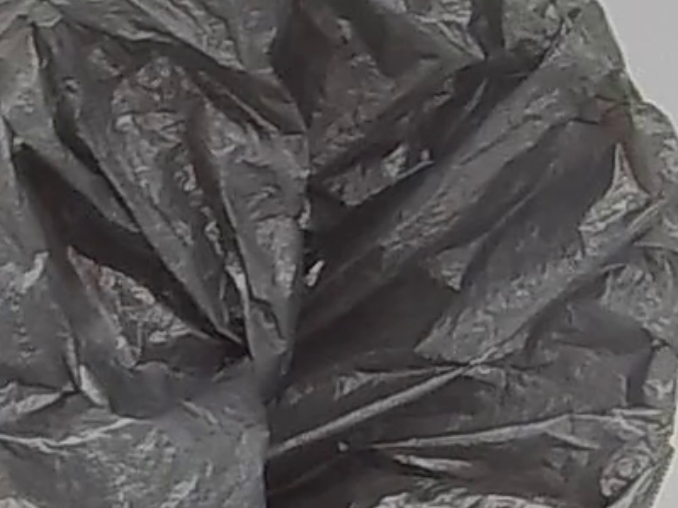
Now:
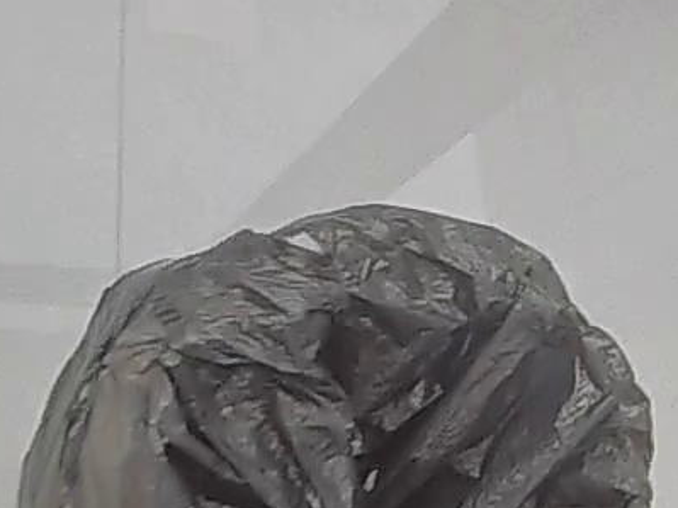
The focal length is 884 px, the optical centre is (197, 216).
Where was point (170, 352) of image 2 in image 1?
[46, 10]
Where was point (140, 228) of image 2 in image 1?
out of view
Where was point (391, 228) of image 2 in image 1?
out of view
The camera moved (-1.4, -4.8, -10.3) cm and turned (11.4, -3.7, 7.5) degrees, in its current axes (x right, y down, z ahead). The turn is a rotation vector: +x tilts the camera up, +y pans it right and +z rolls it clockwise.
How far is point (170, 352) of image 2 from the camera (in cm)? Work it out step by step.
Same point in image 1: (46, 10)
Lens distortion: small
Corrected for the turn = (46, 10) rotated by (-11.4, 3.7, -7.5) degrees = (94, 207)
Disparity in y = 207 - 352 = -145 px
Pixels from centre = 207 - 216 = -9 px
Depth = (focal length * move down - pixels from centre * move ahead) / disparity = (884 * (-4.8) - (-9) * (-10.3)) / (-145) = (-4243.2 - 92.7) / (-145) = -4335.9 / (-145) = 29.9 cm
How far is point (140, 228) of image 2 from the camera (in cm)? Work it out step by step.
Same point in image 1: out of view, so can't triangulate
Estimated depth ≈ 55.2 cm
